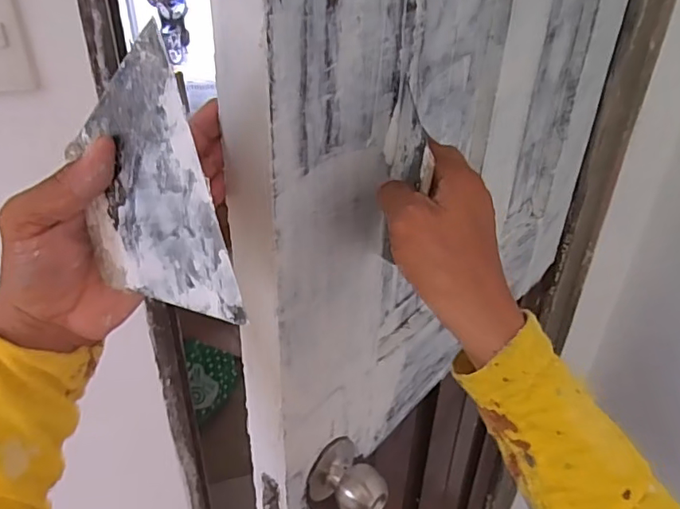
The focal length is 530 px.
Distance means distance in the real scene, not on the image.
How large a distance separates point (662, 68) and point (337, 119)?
0.809 meters

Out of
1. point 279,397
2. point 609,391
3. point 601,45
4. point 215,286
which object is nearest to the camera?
point 215,286

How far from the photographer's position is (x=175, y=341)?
3.120 feet

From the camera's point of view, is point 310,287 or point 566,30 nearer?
point 310,287

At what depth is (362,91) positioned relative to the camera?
353 mm

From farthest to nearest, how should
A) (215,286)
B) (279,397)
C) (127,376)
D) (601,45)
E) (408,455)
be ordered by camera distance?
(127,376) > (408,455) > (601,45) > (279,397) > (215,286)

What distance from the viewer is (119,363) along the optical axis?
1483 mm

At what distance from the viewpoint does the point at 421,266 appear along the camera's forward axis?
302 mm

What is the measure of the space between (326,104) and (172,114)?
0.362ft

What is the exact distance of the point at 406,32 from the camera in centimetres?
39.5

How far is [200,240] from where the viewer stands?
0.260 metres

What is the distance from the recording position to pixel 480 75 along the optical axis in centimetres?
51.9

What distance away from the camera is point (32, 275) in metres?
0.280

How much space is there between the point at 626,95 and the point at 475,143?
44.6 cm

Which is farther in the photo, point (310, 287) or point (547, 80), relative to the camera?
point (547, 80)

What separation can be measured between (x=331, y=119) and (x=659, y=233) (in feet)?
2.869

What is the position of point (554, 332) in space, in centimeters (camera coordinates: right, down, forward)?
(45.2, 16.4, 111.0)

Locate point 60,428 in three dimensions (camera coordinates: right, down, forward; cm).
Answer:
(-16.0, 10.0, 30.8)

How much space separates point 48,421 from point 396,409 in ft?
1.403

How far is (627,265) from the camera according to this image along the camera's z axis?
3.467ft

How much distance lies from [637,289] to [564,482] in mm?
891

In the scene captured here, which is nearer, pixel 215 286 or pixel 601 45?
pixel 215 286

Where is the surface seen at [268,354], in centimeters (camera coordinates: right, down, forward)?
(-5.4, 7.6, 40.6)
